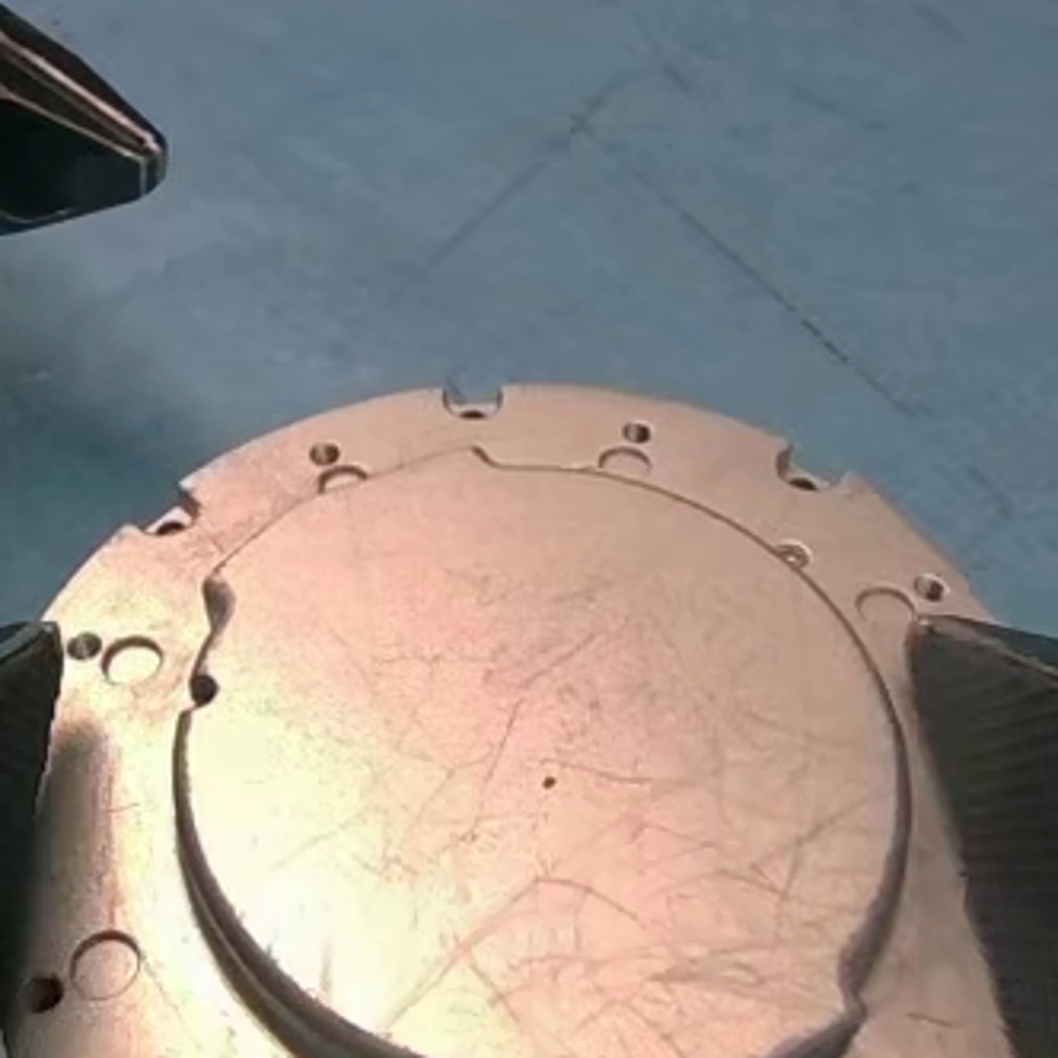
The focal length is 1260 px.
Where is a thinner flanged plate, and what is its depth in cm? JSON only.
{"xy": [501, 919], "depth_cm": 8.5}
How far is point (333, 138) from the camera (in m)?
0.25
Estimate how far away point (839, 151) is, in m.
0.23
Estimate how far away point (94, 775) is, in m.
0.10
